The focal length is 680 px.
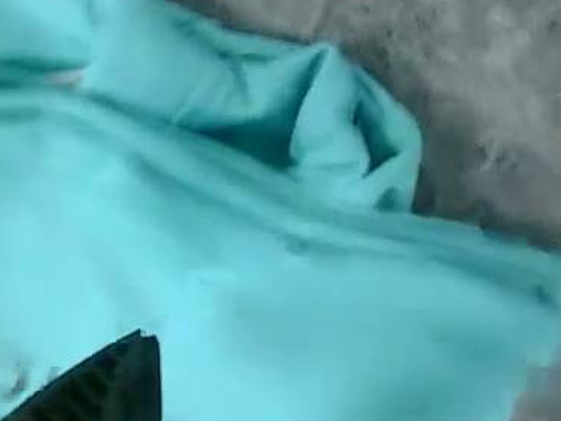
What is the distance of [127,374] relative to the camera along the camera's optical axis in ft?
0.373

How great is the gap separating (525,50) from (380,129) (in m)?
0.031

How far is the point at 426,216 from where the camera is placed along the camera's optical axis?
6.24 inches

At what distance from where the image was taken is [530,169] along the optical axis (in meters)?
0.152

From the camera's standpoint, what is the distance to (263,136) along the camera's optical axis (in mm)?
146

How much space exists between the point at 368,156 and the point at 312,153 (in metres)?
0.013

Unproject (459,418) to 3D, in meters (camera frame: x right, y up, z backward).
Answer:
(0.042, -0.049, -0.164)

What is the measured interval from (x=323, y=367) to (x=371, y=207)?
0.040m

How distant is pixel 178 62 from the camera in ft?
0.467

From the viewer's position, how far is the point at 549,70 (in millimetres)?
146

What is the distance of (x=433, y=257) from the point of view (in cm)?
15.0

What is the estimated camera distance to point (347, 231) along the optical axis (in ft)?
0.482

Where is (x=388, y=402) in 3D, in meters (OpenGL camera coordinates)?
(0.025, -0.045, -0.163)

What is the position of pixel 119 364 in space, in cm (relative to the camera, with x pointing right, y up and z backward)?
(-2.8, -2.7, -11.6)

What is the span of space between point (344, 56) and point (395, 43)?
1.1cm

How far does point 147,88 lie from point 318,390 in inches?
3.15

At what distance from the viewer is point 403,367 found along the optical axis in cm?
16.0

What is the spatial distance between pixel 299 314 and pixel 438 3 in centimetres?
7.1
